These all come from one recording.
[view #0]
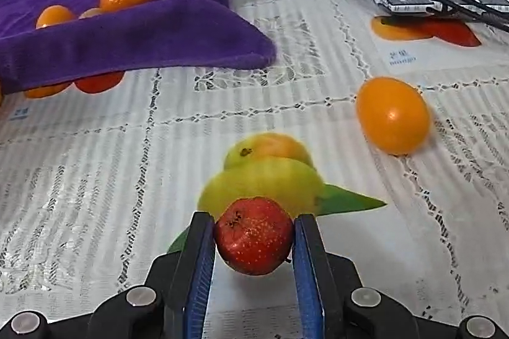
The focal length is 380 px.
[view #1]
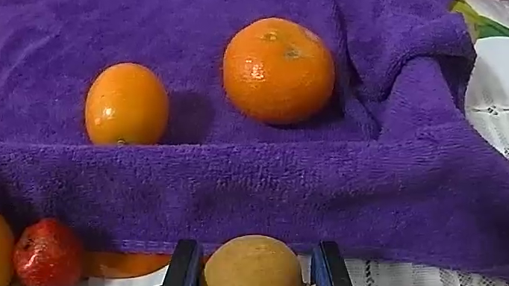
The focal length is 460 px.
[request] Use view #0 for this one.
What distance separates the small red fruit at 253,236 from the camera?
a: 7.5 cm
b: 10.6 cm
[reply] b
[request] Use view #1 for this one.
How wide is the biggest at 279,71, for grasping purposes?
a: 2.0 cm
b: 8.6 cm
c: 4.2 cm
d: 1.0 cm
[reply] c
